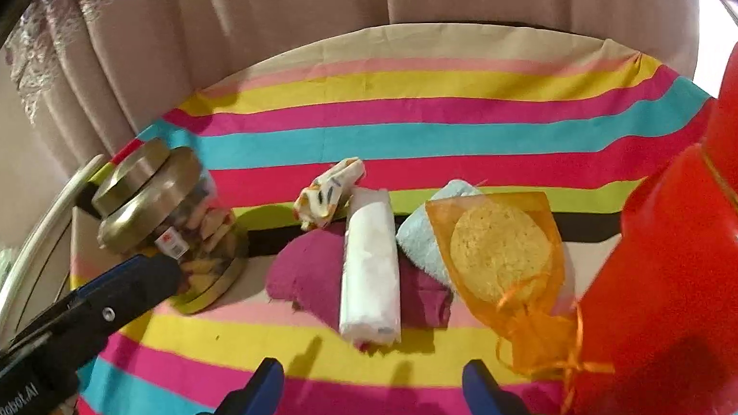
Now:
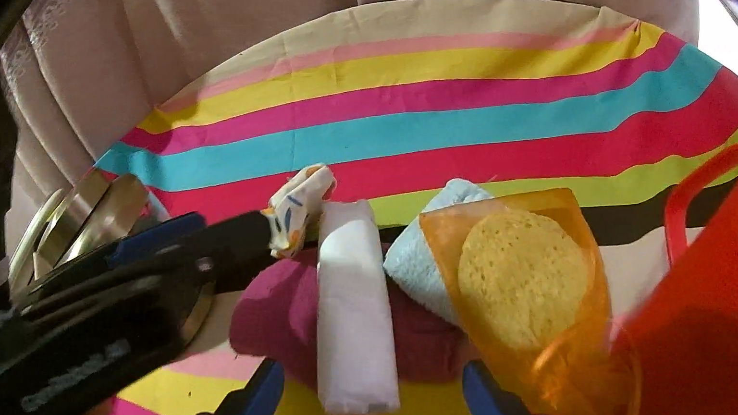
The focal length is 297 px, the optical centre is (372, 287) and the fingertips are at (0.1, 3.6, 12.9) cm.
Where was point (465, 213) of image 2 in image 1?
[459, 203]
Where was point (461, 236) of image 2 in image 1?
[455, 218]
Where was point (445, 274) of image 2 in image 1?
[440, 244]
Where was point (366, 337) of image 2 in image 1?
[379, 286]
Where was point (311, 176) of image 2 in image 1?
[349, 165]
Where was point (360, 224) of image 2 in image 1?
[381, 205]
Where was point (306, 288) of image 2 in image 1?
[334, 251]
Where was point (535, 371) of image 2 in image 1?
[501, 313]
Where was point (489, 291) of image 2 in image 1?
[472, 257]
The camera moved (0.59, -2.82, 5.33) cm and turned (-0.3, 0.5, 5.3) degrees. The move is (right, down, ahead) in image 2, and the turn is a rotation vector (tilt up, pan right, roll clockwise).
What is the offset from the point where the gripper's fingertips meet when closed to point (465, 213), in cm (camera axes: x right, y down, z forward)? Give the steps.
Match in image 1: (459, 203)
Lens distortion: too large to triangulate
Estimated depth ≈ 15.3 cm
Right of the camera ≈ 5.1 cm
Down from the camera ≈ -4.1 cm
Offset = (right, down, depth) − fingertips = (5.1, -4.1, 15.3) − (0.1, 3.6, 12.9) = (5.0, -7.7, 2.4) cm
Between the fingers? no
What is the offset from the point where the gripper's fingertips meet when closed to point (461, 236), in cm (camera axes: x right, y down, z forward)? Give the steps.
Match in image 1: (455, 218)
Lens distortion: too large to triangulate
Estimated depth ≈ 14.9 cm
Right of the camera ≈ 4.7 cm
Down from the camera ≈ -2.7 cm
Offset = (right, down, depth) − fingertips = (4.7, -2.7, 14.9) − (0.1, 3.6, 12.9) = (4.6, -6.3, 2.0) cm
Between the fingers? no
